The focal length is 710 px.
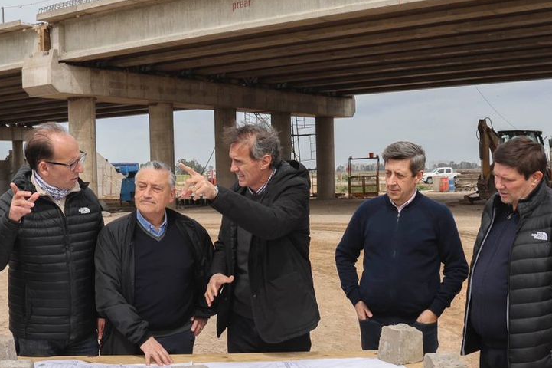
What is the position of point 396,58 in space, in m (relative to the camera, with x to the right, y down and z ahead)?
(4.20, -4.38, 25.53)

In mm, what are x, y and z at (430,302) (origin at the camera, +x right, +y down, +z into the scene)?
(876, 677, 4114)

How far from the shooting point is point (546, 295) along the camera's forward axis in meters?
3.51

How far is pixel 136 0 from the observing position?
21.7m

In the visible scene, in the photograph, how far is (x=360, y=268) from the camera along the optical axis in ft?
45.0

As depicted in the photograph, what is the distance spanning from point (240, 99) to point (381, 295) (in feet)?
86.5

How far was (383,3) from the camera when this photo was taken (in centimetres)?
1777

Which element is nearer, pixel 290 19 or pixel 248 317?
pixel 248 317

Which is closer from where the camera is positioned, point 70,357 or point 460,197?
point 70,357

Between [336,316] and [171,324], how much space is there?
5620mm

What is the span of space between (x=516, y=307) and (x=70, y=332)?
2.24 metres

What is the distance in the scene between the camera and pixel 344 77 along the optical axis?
30730mm

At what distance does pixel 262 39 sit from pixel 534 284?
19.0 meters

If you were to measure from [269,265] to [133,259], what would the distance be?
0.72 meters

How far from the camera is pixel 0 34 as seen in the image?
25.3m

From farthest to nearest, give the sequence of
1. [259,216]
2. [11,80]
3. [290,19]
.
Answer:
[11,80] → [290,19] → [259,216]

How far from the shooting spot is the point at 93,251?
147 inches

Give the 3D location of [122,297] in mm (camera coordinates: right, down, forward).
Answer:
(-791, 582, 3598)

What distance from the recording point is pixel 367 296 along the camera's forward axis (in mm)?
4206

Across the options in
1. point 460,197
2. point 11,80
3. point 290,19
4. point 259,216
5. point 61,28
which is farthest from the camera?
point 460,197

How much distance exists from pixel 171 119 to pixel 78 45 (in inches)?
201

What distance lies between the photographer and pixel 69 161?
11.7 feet

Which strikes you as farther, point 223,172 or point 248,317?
point 223,172
